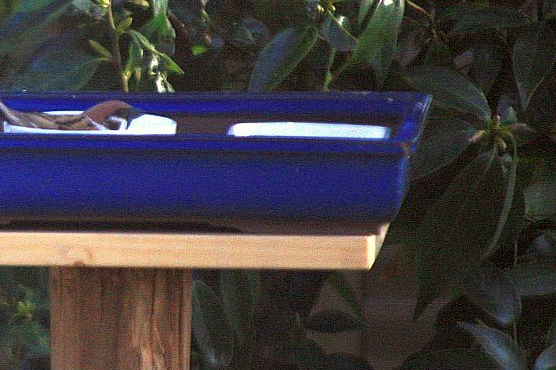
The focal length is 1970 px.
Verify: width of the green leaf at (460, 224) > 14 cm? no
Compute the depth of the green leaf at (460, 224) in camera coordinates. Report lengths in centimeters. around 167.9 cm
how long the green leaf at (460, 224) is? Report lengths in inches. around 5.6 in
